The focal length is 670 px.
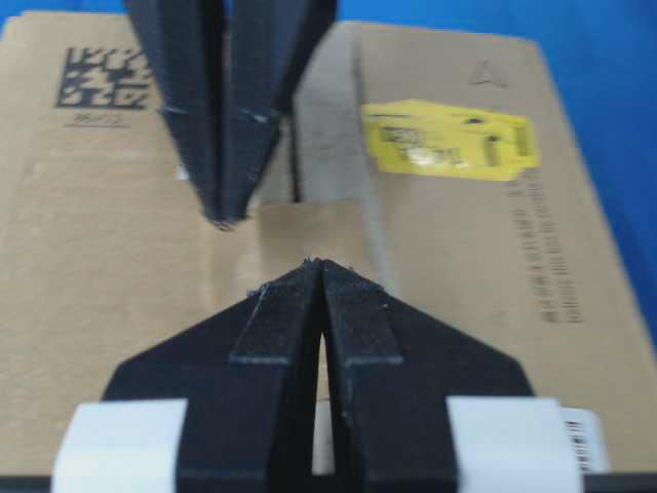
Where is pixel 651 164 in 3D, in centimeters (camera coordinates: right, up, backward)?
(19.3, 5.3, -39.2)

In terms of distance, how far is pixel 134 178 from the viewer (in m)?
0.21

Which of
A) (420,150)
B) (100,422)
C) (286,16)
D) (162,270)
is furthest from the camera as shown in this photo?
(420,150)

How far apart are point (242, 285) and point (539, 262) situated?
0.302ft

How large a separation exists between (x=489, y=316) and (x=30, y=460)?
0.13 m

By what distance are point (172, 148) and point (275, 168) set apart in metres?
0.04

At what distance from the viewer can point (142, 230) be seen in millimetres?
199

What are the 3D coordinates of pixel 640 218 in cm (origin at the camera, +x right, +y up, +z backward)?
(17.5, 2.0, -36.8)

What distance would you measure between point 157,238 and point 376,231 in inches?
2.59

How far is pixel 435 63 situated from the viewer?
0.26 metres

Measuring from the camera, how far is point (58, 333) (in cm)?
17.9

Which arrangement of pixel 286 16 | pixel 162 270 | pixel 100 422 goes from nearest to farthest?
pixel 100 422 < pixel 286 16 < pixel 162 270

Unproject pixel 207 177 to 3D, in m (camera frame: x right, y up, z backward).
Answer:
(-0.027, 0.018, -0.154)

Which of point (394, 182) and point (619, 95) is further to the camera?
point (619, 95)

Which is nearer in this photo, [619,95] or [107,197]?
[107,197]

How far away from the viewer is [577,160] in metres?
0.24

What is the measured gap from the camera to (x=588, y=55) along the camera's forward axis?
443 mm

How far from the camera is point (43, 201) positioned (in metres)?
0.20

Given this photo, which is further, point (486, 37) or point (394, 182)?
point (486, 37)

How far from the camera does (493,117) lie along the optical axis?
0.24 m

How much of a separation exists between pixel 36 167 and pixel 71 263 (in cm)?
3.9

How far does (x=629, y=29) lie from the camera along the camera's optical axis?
46.5cm

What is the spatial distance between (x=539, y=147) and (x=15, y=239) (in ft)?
0.57
